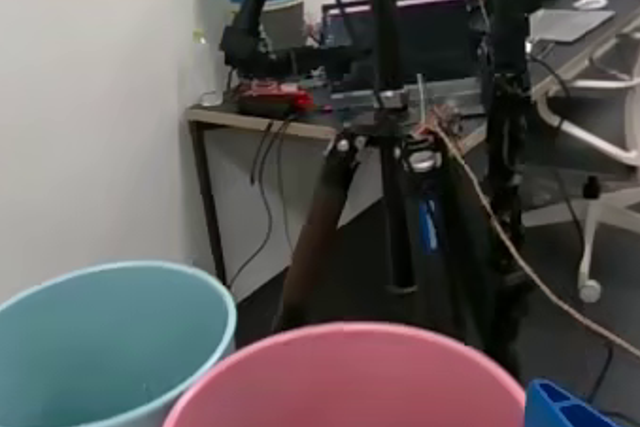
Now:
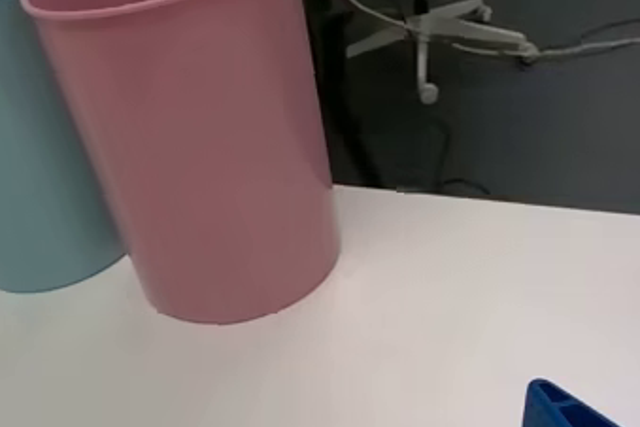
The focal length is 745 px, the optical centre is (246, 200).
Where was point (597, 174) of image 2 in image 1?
out of view
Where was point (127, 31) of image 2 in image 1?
out of view
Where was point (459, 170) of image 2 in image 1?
[618, 396]
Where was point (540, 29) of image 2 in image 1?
out of view
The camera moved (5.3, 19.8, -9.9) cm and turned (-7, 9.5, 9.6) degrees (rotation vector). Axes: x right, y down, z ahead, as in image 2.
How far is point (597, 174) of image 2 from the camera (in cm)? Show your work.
Match in image 1: out of view, so can't triangulate
Estimated depth ≈ 189.3 cm
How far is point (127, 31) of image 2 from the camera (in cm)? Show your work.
Match in image 1: out of view, so can't triangulate
Estimated depth ≈ 37.2 cm
